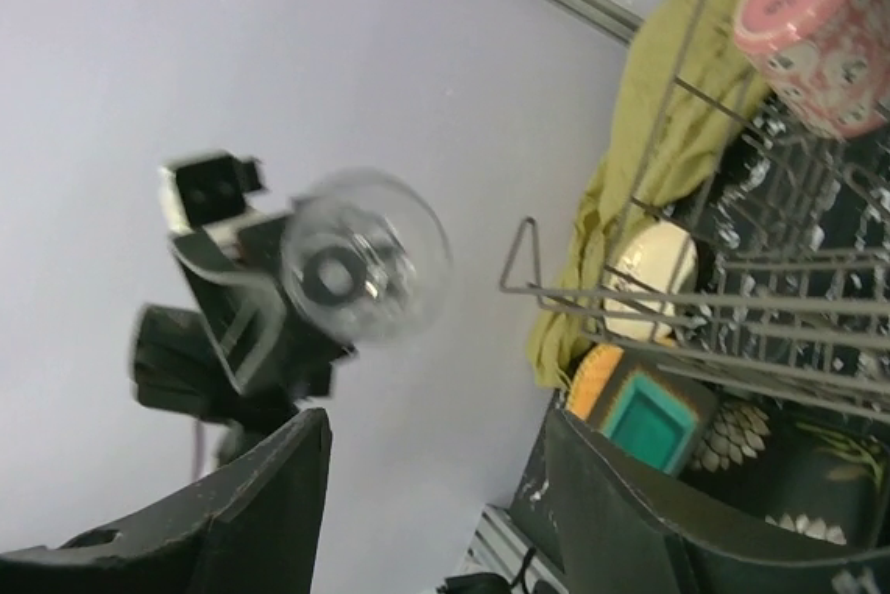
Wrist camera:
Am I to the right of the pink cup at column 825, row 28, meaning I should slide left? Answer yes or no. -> no
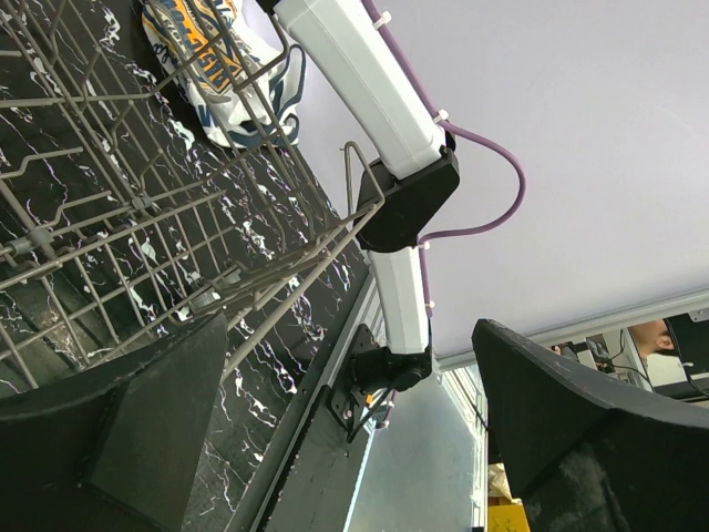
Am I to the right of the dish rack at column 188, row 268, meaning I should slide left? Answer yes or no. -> yes
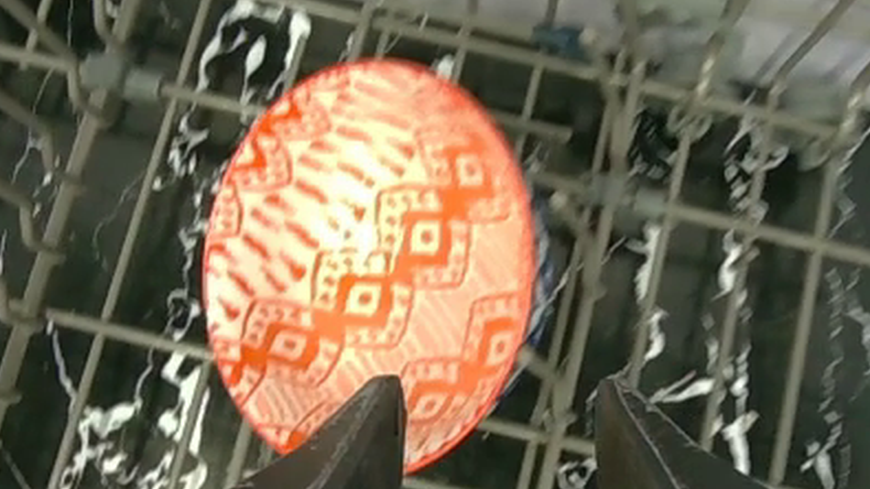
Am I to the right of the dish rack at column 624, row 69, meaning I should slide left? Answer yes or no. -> no
